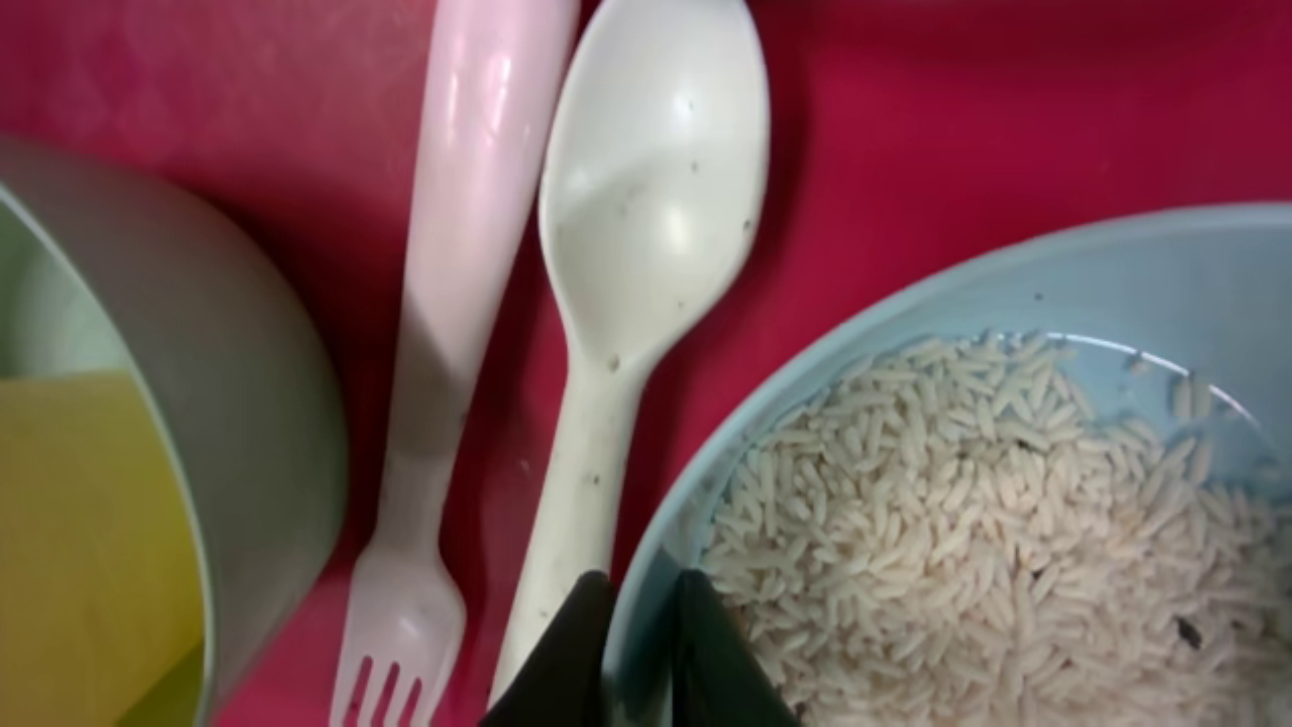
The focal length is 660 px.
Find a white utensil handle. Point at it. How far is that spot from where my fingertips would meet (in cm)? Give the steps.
Where the fingertips would meet: pixel (638, 602), depth ≈ 9.5 cm
White utensil handle: pixel (572, 538), depth ≈ 11.2 cm
Ahead = object depth − fingertip depth = 11.2 − 9.5 = 1.7 cm
Right of the fingertips ≈ -1.1 cm
Down from the fingertips ≈ -0.5 cm
Distance = √(ahead² + right² + down²) = √(1.7² + (-1.1)² + (-0.5)²) = 2.1 cm
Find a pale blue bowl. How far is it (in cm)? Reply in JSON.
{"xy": [1163, 283], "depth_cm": 8.7}
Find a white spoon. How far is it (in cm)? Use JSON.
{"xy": [657, 148], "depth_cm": 9.4}
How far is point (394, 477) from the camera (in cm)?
11.7
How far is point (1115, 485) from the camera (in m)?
0.095
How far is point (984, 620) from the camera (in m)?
0.099
